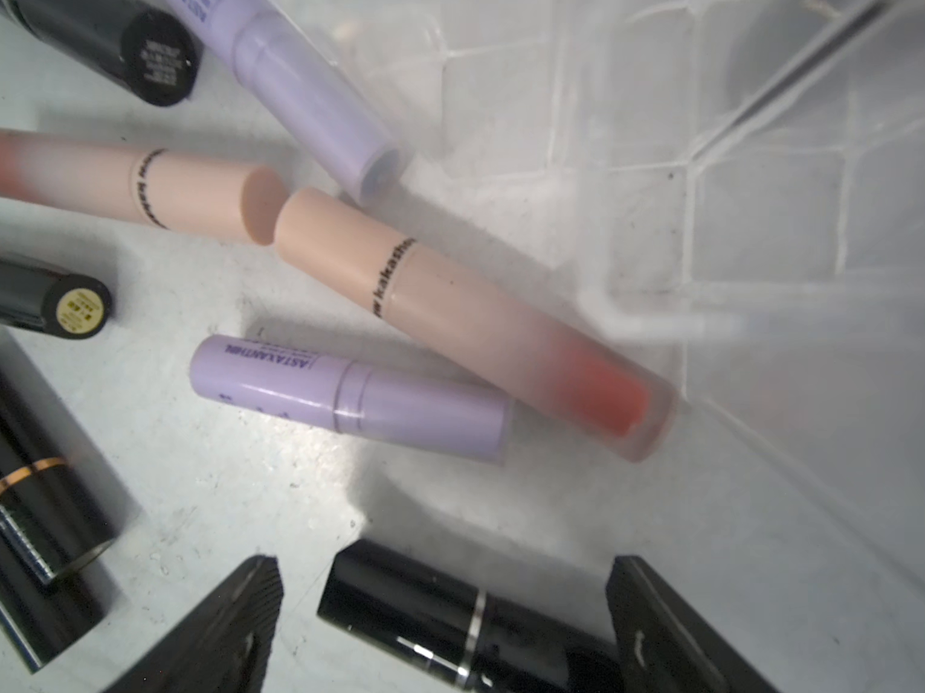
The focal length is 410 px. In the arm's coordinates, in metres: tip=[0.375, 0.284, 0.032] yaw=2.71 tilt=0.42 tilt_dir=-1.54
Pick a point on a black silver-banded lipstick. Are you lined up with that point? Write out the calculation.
Black silver-banded lipstick: at (414, 611)
Going straight down, the gripper lands at: (456, 541)
Offset right in the picture ≈ -0.010 m
Offset up in the picture ≈ -0.012 m
Picture right, in the arm's axes = (cos(yaw), sin(yaw)) = (cos(2.71), sin(2.71)) = (-0.908, 0.418)
Picture up, in the arm's axes = (-sin(yaw), cos(yaw)) = (-0.418, -0.908)
Move = offset right × picture right + offset up × picture up = -0.010 × (-0.908, 0.418) + (-0.012) × (-0.418, -0.908) = (0.014, 0.007) m
Goal = tip + move = (0.375, 0.284) + (0.014, 0.007) = (0.389, 0.291) m
Distance to move = √(0.014² + 0.007²) = 0.016 m
Lined up (within 0.02 m)? 0.016 < 0.02, so yes
